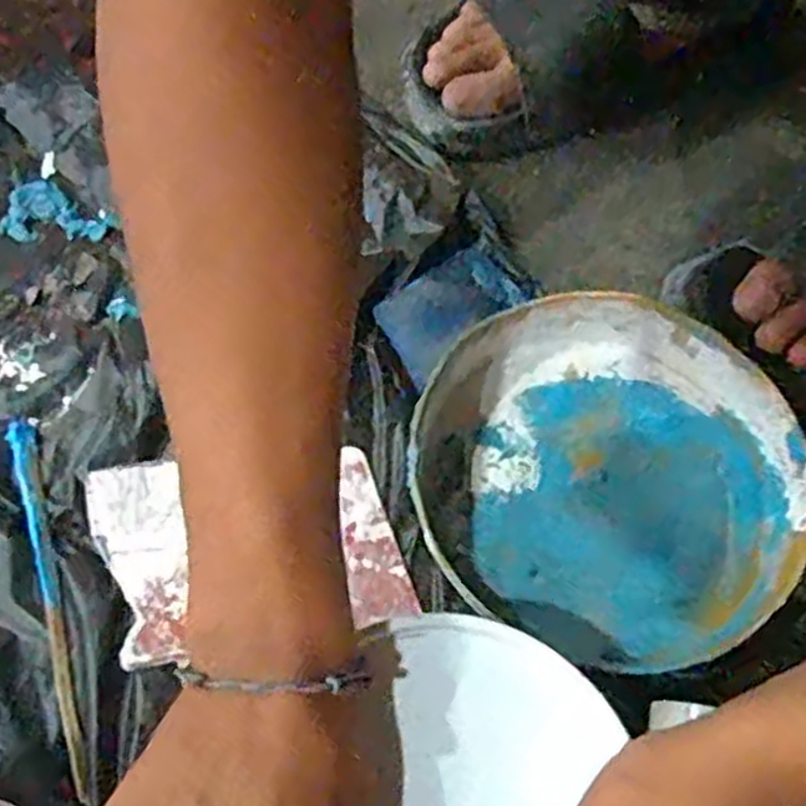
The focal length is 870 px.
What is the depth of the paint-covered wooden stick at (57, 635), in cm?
46.0
